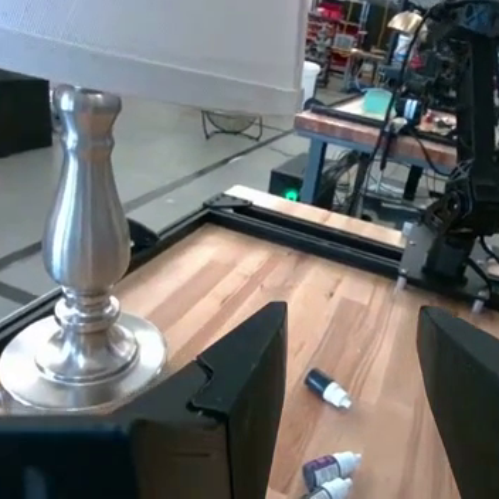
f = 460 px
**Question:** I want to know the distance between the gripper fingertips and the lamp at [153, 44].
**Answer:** 152 millimeters.

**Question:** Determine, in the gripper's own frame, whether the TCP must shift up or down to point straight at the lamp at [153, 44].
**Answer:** Up.

